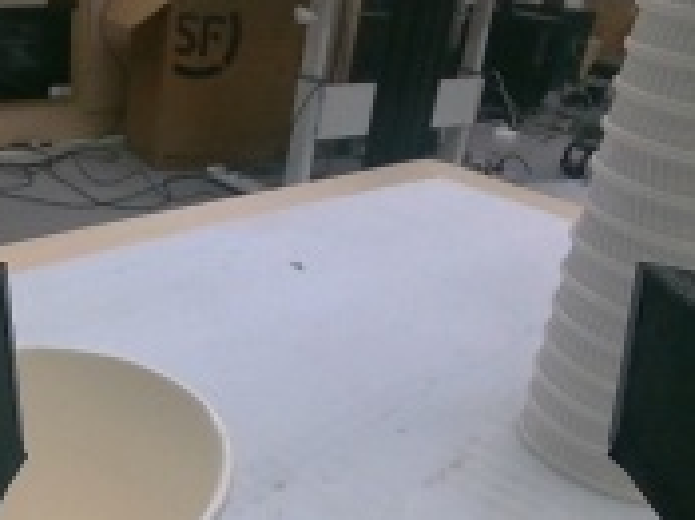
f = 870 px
In camera coordinates, the surface at x=256, y=45 has a depth of 2.79 metres.
From the viewpoint of this photo, the surface at x=224, y=13 is 2.69 metres away.
The 3D distance between the surface at x=256, y=45 and the surface at x=327, y=125 comes to 0.51 metres.
The camera depth at the surface at x=593, y=248 is 0.33 metres.
The distance from the camera to the surface at x=538, y=434 comes out to 0.36 metres.
The distance of the surface at x=593, y=248 from the surface at x=224, y=13 is about 2.52 metres.
